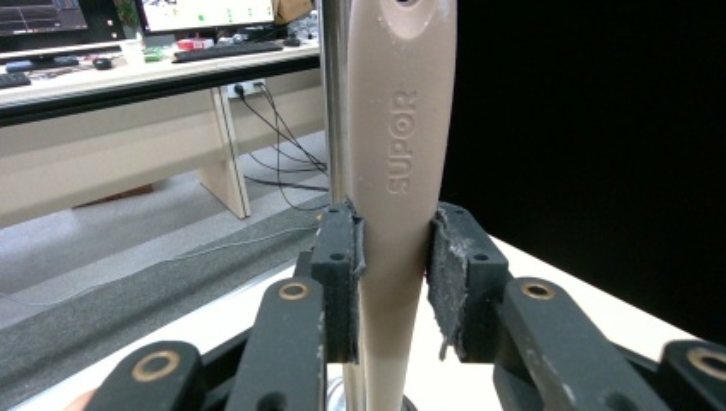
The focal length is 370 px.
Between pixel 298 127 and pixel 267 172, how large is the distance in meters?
0.488

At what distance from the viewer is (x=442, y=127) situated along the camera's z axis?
0.292 ft

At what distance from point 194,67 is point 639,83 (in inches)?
54.79

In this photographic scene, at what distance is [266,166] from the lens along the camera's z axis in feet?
7.480

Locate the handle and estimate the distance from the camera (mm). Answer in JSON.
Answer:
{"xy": [394, 172], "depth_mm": 92}

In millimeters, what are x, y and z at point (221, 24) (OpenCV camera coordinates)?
(-673, -861, 1756)

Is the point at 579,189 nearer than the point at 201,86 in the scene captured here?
Yes

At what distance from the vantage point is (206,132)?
1.588 meters

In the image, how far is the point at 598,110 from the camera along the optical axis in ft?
1.950

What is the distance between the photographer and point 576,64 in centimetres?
59.7

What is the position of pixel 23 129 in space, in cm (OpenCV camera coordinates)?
(-109.5, -24.7, 118.7)

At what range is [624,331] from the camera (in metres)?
0.454

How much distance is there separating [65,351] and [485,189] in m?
1.412

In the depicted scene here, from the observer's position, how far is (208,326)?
478 mm

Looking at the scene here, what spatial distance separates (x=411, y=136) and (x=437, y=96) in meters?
0.011

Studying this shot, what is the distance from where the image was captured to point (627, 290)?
0.636 m

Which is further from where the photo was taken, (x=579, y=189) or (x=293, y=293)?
(x=579, y=189)
